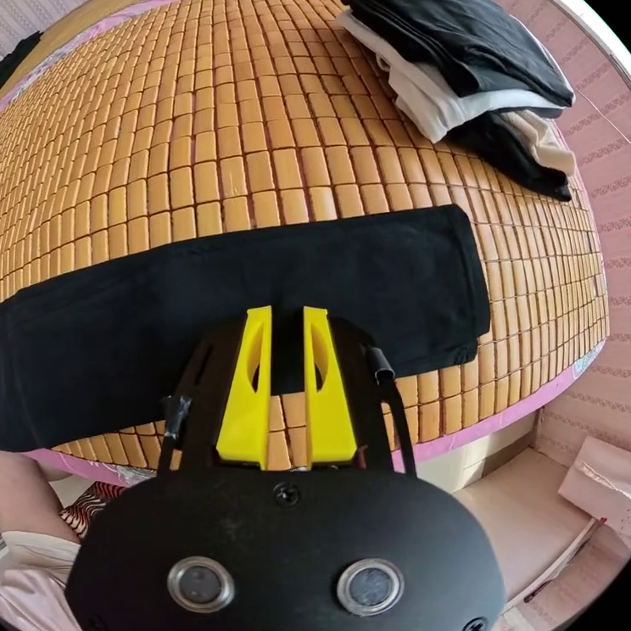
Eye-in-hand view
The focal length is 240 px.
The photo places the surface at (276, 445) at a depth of 192mm.
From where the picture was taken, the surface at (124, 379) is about 169mm away.
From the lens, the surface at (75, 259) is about 165mm away.
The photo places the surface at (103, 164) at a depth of 166mm.
